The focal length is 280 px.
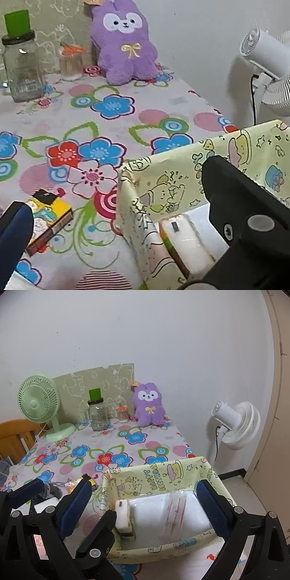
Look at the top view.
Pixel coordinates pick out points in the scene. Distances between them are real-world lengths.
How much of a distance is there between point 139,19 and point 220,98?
17.90 inches

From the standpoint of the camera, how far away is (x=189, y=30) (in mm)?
745

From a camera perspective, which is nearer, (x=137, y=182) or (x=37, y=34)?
(x=137, y=182)

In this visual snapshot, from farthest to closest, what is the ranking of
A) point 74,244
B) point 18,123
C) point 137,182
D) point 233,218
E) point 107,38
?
point 107,38 > point 18,123 > point 74,244 > point 137,182 > point 233,218

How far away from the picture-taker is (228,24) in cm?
77.7

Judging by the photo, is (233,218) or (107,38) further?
(107,38)

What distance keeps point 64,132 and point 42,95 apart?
0.165m

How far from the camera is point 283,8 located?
807 mm

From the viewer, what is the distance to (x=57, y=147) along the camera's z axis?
419 mm

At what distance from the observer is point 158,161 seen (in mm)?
246

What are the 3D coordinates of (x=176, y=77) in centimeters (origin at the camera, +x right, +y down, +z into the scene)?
(7.3, -15.5, 62.6)

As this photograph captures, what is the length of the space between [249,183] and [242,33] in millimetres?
869

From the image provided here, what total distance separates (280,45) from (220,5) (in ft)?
0.707

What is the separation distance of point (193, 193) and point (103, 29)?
17.68 inches

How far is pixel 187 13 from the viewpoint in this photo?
71.2 centimetres

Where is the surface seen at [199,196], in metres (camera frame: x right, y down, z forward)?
(0.058, 0.056, 0.290)

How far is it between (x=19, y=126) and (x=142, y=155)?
0.240 m

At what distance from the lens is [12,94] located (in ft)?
1.748

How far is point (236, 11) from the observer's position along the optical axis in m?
0.760

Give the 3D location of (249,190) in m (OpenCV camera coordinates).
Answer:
(0.033, 0.015, 0.082)

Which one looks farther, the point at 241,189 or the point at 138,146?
the point at 138,146

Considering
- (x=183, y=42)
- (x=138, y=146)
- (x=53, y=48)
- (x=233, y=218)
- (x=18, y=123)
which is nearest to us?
(x=233, y=218)

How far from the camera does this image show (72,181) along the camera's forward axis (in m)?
0.360
